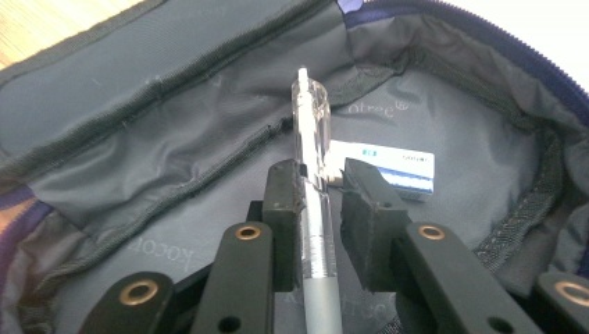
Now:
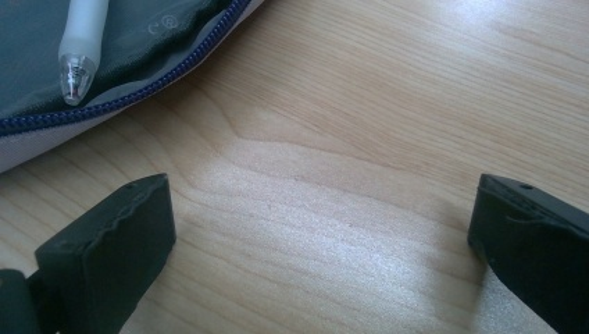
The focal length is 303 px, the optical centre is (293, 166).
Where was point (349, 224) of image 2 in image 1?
out of view
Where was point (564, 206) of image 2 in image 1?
on the gripper
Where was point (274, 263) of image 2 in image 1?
out of view
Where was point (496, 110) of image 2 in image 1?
out of view
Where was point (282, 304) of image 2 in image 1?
out of view
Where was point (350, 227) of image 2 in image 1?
out of view
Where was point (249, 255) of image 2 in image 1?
out of view
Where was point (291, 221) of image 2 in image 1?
out of view
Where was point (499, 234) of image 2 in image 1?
on the gripper
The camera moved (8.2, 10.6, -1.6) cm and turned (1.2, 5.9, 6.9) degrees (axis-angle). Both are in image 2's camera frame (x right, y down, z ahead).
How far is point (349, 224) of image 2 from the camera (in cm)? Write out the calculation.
Match in image 1: out of view, so can't triangulate
Estimated depth ≈ 9.7 cm
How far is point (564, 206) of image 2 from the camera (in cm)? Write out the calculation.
Match in image 1: it moves with the camera, so can't triangulate
Estimated depth ≈ 6.5 cm
